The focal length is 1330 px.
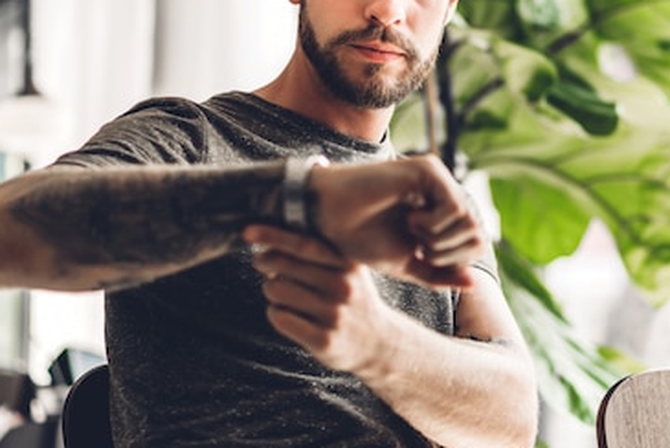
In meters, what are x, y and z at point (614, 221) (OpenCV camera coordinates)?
(0.58, -0.01, 2.74)

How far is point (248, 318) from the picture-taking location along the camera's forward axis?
4.72ft

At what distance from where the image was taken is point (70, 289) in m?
1.18

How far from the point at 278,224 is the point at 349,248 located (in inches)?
2.4

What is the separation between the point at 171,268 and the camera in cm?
113

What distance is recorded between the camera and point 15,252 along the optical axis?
1.16 meters

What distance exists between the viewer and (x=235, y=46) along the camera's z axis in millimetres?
5389

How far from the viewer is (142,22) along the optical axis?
6323 millimetres

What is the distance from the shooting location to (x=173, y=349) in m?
1.43

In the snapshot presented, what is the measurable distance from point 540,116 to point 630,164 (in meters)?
0.22

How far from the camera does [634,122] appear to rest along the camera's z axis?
2.73 m

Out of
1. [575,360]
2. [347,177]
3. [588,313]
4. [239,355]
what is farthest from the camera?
[588,313]

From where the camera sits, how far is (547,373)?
241 centimetres

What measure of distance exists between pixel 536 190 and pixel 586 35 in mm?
340

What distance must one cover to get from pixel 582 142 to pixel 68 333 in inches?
179

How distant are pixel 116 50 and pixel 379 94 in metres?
5.09

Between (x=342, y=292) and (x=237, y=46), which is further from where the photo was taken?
(x=237, y=46)

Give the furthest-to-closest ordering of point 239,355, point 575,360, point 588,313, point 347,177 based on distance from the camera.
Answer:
point 588,313, point 575,360, point 239,355, point 347,177

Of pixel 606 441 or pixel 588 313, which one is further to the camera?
pixel 588 313

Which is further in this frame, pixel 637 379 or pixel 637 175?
pixel 637 175

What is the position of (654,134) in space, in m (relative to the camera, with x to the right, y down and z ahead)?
(0.64, -0.18, 2.65)

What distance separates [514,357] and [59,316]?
5631 millimetres

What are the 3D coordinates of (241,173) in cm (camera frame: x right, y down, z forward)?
(-8, -4, 108)
